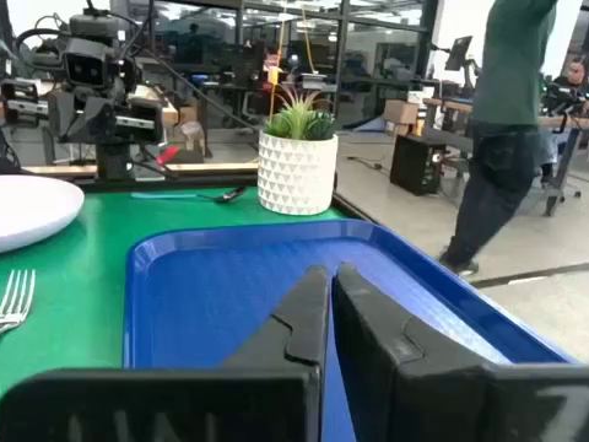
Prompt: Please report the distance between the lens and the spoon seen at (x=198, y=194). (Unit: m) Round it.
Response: ~0.7 metres

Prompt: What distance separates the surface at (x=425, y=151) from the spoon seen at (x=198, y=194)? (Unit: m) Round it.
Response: ~3.1 metres

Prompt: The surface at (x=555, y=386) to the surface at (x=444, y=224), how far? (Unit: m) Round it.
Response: ~3.1 metres

